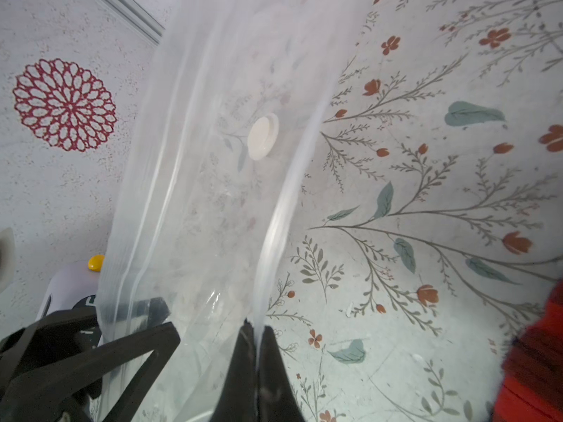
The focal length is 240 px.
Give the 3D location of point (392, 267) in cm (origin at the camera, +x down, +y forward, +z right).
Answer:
(3.8, 18.2, 7.9)

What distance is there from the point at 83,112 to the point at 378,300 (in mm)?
637

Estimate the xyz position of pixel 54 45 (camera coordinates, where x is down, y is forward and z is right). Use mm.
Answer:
(-309, 416, -455)

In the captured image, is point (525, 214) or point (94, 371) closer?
point (94, 371)

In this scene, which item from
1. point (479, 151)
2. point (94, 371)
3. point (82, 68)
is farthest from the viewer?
point (82, 68)

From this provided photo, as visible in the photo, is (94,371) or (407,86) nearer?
(94,371)

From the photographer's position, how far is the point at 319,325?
201 millimetres

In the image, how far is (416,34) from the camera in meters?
0.219

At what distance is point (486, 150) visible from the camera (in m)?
0.169

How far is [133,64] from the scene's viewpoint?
0.528m

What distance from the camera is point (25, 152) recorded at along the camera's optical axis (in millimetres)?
407

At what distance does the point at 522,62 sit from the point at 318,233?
6.83 inches

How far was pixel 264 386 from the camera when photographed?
6.6 centimetres

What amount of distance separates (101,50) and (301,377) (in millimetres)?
680

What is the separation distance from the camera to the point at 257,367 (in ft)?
0.258

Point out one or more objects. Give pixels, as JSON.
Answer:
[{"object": "valve", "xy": [263, 135]}, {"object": "bag", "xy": [199, 204]}]

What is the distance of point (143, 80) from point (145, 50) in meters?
0.068

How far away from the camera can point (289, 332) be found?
0.215 meters
